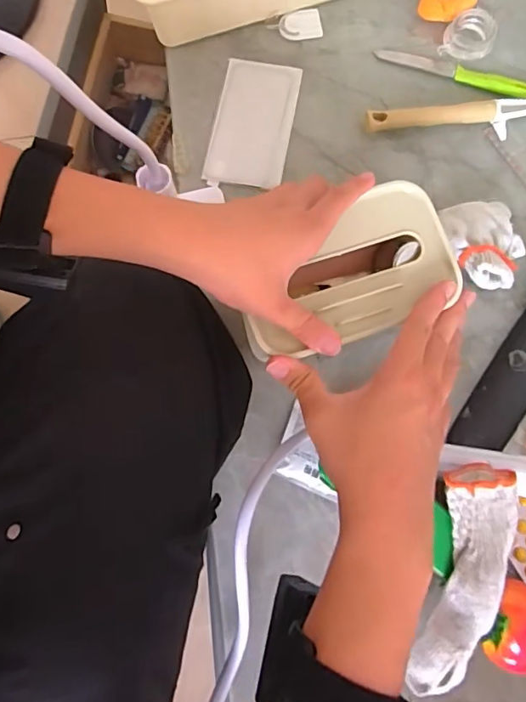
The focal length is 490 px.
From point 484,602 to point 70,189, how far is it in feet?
1.30

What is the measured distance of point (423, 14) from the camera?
1.594 ft

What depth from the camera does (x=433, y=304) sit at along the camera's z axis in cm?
37.0

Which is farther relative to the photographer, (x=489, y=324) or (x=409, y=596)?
(x=489, y=324)

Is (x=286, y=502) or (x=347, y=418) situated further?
(x=286, y=502)

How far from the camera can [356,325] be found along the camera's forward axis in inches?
14.91

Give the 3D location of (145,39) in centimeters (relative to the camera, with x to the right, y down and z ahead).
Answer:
(-17.2, -45.7, 63.2)

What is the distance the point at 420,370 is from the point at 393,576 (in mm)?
127

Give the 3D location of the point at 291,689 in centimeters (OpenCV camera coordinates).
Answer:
(1.4, 16.4, 28.9)

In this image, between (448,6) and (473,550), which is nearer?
(473,550)

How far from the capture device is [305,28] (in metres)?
0.50

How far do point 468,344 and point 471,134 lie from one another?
22.4 centimetres

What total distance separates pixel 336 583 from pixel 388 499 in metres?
0.05

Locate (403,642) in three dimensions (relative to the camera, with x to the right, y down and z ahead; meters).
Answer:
(0.072, 0.144, 0.291)

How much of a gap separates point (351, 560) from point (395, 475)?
52mm

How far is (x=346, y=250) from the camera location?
386 millimetres

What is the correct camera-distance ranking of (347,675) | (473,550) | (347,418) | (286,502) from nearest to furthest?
1. (347,675)
2. (347,418)
3. (473,550)
4. (286,502)

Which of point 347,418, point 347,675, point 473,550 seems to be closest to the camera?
point 347,675

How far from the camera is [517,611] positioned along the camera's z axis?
0.42m

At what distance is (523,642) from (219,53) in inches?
23.78

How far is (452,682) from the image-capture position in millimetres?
400

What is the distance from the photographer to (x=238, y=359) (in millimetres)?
437

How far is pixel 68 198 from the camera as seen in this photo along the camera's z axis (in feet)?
0.83
